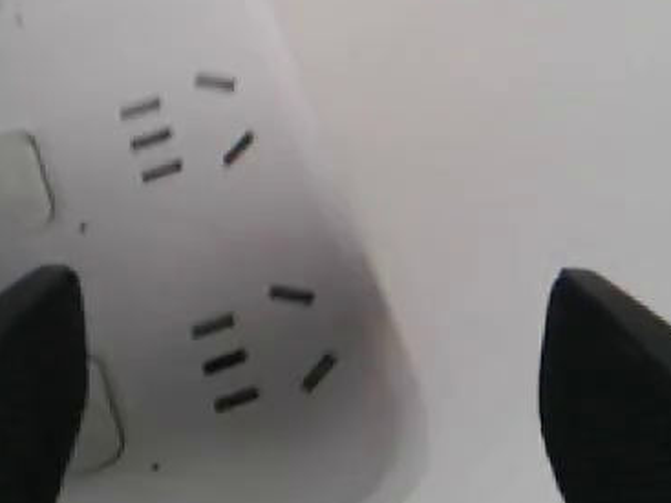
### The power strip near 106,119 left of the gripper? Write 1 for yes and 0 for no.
1

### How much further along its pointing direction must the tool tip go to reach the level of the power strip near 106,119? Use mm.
~53 mm

